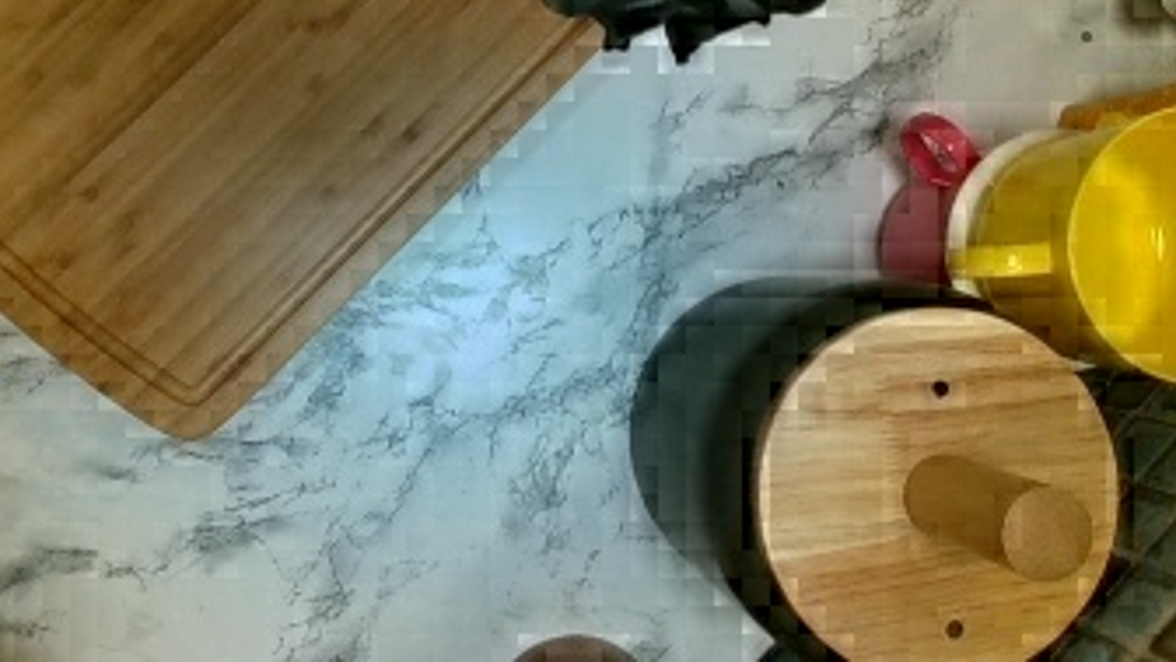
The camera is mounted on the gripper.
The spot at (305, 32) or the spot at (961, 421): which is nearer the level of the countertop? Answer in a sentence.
The one that's lower is the spot at (305, 32).

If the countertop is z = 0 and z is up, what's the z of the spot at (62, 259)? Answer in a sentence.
Relative to the countertop, the height of the spot at (62, 259) is 1.6cm.

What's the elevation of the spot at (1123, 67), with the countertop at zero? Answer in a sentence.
Relative to the countertop, the height of the spot at (1123, 67) is 0.0cm.

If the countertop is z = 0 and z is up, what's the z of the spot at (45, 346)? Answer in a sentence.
Relative to the countertop, the height of the spot at (45, 346) is 1.6cm.

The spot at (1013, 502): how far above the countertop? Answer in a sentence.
Relative to the countertop, the height of the spot at (1013, 502) is 21.0cm.

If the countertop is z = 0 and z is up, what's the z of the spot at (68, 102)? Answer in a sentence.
Measured up from the countertop, the spot at (68, 102) is at 1.7cm.

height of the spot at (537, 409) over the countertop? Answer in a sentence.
Measured up from the countertop, the spot at (537, 409) is at 0.0cm.

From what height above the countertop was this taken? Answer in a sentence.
The lens's height over the countertop is 55.3cm.

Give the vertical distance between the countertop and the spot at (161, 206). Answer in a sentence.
The spot at (161, 206) is 1.7cm above the countertop.

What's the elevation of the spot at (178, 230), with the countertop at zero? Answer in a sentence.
Relative to the countertop, the height of the spot at (178, 230) is 1.6cm.

